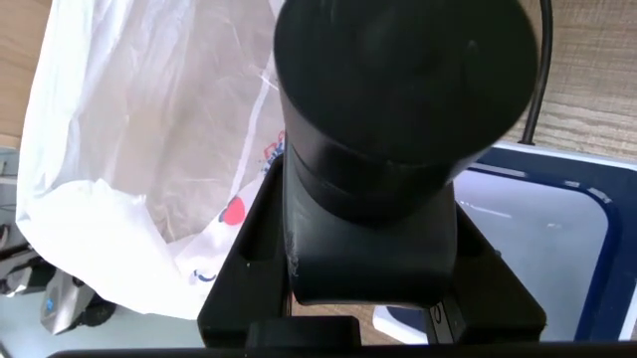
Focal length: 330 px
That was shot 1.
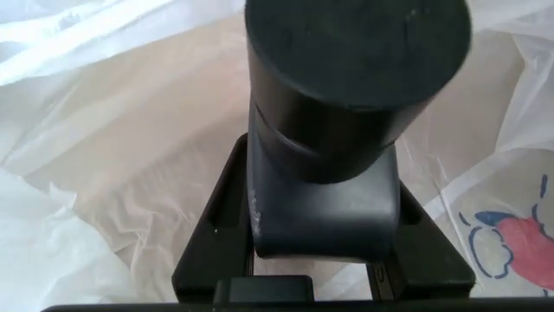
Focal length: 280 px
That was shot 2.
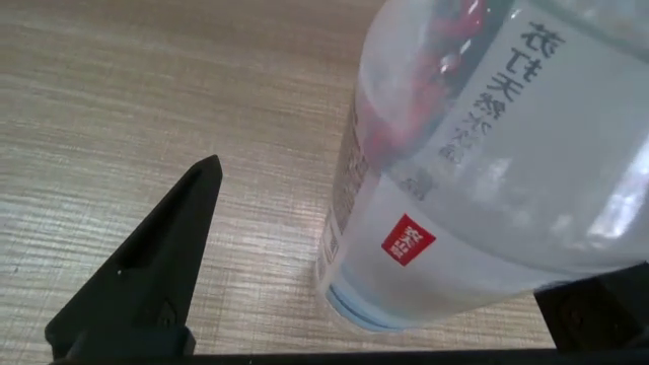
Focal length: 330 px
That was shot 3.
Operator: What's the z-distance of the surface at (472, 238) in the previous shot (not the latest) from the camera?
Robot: Its depth is about 15.6 centimetres.
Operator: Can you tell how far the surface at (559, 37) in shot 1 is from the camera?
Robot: It's 17.7 centimetres away.
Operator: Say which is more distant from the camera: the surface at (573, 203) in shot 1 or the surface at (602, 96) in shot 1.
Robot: I think the surface at (602, 96) in shot 1.
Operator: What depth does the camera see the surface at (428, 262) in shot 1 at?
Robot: About 6.7 centimetres.
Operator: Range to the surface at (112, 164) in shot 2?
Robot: Depth: 16.1 centimetres.
